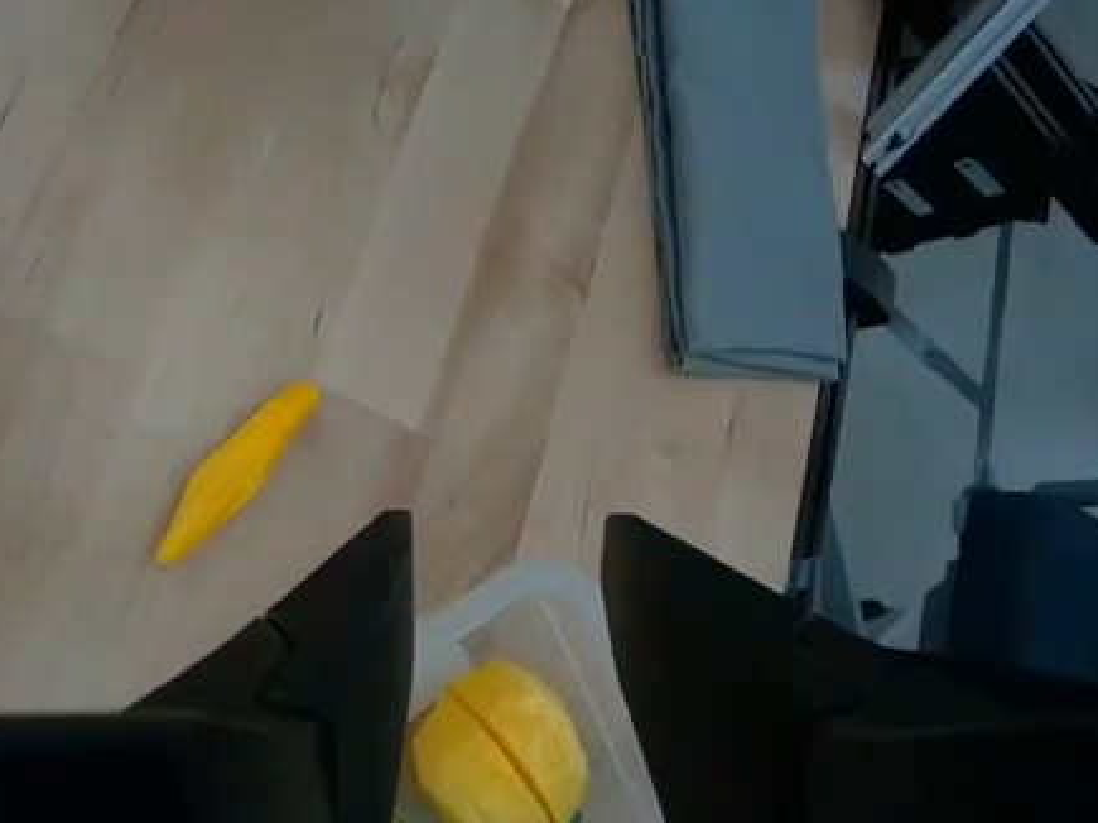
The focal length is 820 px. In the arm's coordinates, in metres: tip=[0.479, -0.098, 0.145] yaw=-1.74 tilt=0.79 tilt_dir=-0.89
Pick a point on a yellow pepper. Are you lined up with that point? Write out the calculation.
Yellow pepper: pixel (230, 475)
Where the gripper would land if lowered straight down: (186, 577)
Gap right in the image ≈ 0.006 m
Gap up in the image ≈ 0.028 m
Image right, in the arm's axes = (cos(yaw), sin(yaw)) = (cos(-1.74), sin(-1.74)) = (-0.168, -0.986)
Image up, in the arm's axes = (-sin(yaw), cos(yaw)) = (0.986, -0.168)
Move = gap right * image right + gap up * image up = 0.006 * (-0.168, -0.986) + 0.028 * (0.986, -0.168) = (0.027, -0.011) m
New position = tip + move = (0.479, -0.098) + (0.027, -0.011) = (0.506, -0.109) m
Length of the move = sqrt(0.027^2 + (-0.011)^2) = 0.029 m
Lined up (within 0.02 m)? 0.029 >= 0.02, so no
